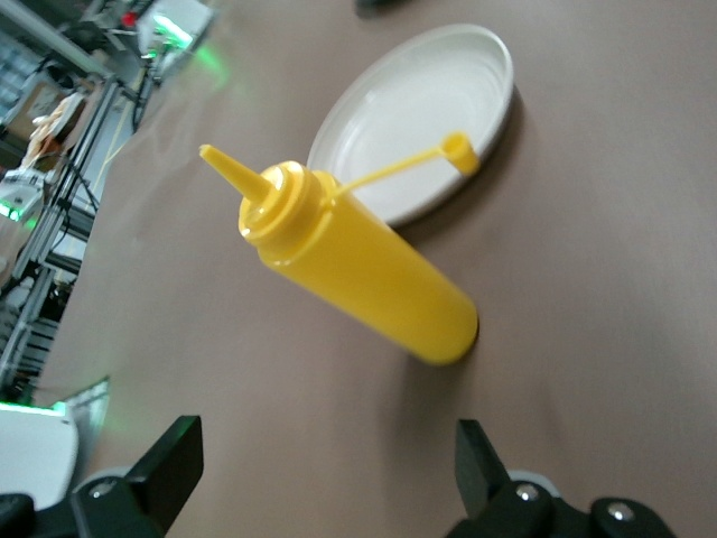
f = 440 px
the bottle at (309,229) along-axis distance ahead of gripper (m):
0.022
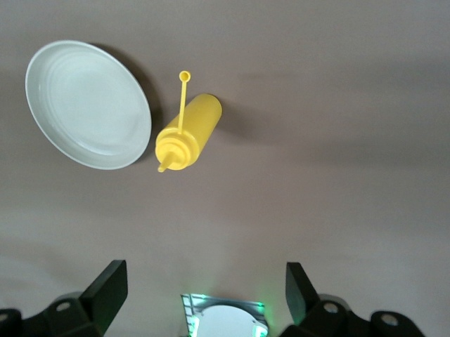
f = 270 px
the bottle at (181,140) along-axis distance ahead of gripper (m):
0.123
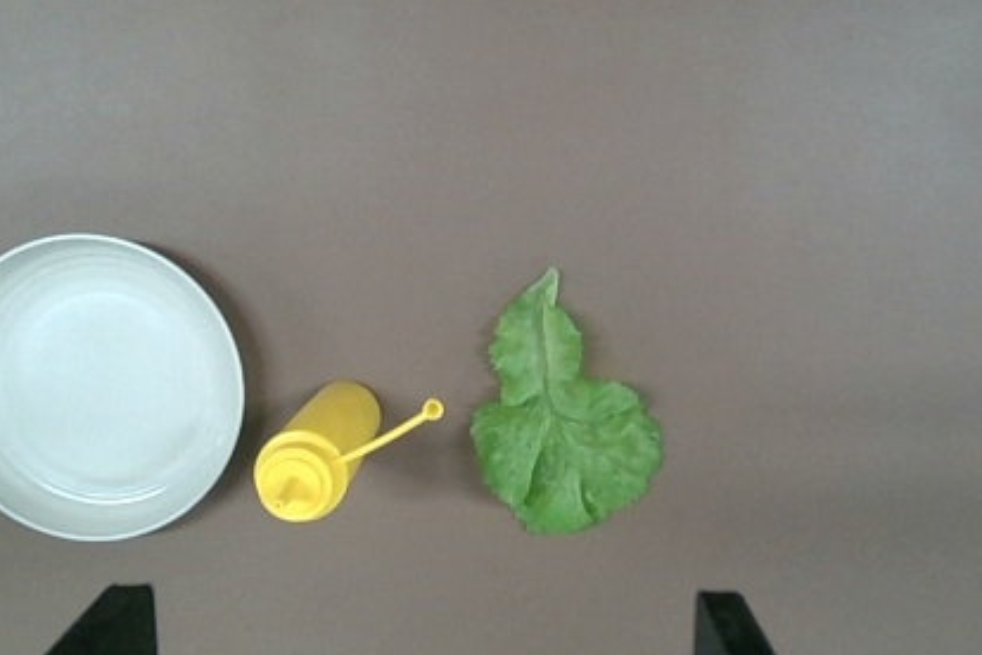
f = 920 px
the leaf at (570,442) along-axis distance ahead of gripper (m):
0.422
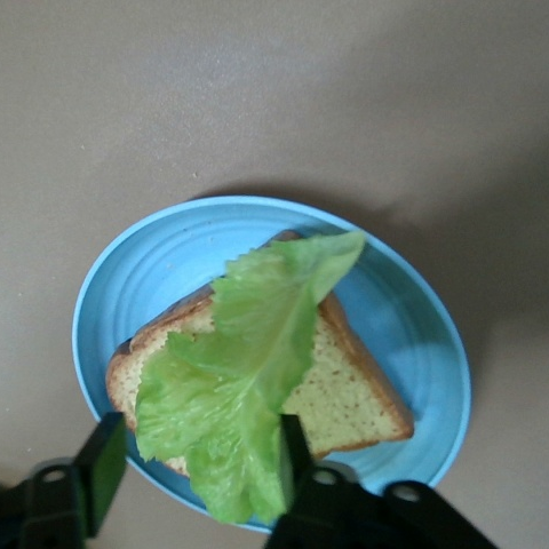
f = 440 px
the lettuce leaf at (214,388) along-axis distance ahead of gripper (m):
0.020
